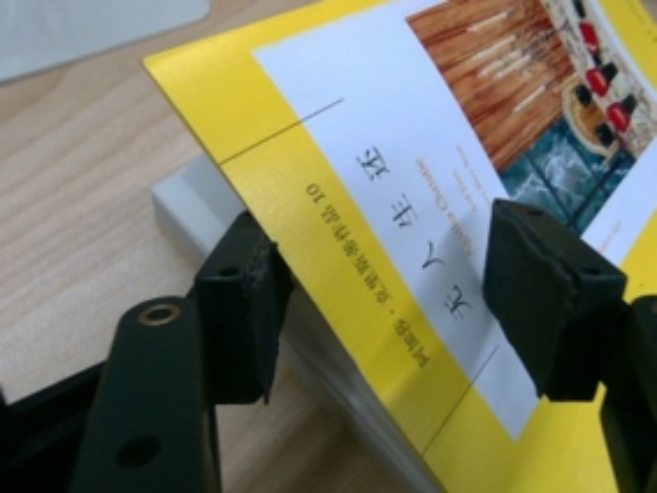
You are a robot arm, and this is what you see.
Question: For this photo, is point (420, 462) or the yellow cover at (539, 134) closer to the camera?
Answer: Point (420, 462)

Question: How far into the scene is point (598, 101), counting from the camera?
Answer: 6.6 inches

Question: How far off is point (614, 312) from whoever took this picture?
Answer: 2.8 inches

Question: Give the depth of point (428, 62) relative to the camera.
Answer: 5.3 inches

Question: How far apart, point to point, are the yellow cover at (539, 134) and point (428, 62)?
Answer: 1.9 inches

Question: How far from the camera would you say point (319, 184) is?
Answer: 4.3 inches

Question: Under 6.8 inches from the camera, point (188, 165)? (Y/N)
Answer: Y

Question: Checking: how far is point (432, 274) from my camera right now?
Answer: 4.6 inches

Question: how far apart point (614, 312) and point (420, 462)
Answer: 2.3 inches

